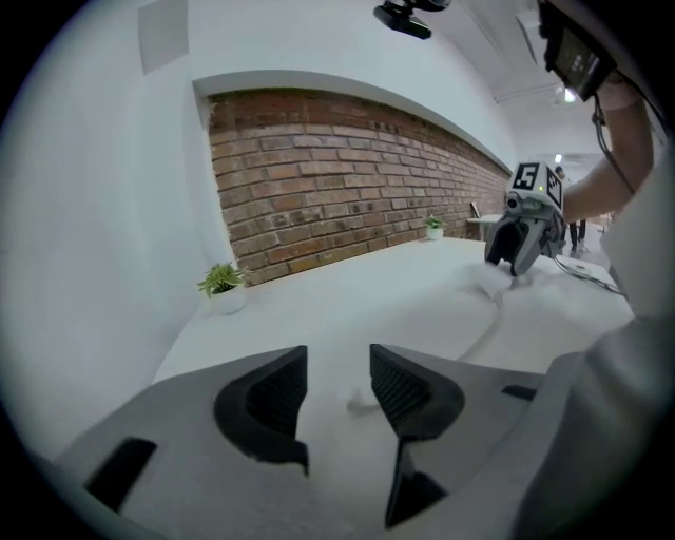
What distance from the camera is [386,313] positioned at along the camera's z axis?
0.192 meters

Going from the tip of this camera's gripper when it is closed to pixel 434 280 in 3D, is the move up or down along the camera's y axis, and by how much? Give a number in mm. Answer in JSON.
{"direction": "up", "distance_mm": 35}

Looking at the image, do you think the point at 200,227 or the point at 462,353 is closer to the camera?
the point at 462,353

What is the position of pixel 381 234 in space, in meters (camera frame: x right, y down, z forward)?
(0.208, -0.166, 0.738)

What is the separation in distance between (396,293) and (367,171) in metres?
0.629

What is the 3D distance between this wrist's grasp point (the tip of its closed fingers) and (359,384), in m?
0.039

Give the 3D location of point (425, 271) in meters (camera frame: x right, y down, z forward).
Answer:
(0.172, 0.004, 0.289)

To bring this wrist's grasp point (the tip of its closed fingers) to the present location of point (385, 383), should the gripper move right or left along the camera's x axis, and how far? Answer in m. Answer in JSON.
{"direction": "right", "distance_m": 0.017}

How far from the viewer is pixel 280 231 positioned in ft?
1.783

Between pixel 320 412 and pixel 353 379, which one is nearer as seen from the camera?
pixel 320 412

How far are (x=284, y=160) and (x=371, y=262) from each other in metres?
0.475

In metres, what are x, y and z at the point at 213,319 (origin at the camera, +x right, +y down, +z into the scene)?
(-0.218, 0.087, 0.233)

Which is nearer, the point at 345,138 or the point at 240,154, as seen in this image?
the point at 240,154

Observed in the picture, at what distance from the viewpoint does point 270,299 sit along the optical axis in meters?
0.282

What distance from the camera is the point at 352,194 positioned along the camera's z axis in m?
0.636

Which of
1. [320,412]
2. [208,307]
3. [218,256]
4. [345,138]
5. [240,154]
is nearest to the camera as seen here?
[320,412]

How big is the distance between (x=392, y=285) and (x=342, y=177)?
0.533 m

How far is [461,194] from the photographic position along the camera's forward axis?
1.017m

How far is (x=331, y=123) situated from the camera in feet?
1.736

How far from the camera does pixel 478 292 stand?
0.614ft

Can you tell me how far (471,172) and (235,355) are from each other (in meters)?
1.911

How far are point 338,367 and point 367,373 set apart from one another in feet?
0.088

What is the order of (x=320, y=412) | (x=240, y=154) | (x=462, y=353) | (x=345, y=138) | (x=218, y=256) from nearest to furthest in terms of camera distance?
(x=320, y=412) → (x=462, y=353) → (x=218, y=256) → (x=240, y=154) → (x=345, y=138)

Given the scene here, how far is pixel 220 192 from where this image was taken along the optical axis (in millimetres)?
430

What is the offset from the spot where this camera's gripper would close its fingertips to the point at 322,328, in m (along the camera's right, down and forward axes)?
(-0.027, 0.018, 0.075)

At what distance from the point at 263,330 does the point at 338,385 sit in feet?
0.423

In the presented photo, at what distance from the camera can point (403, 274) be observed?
11.55 inches
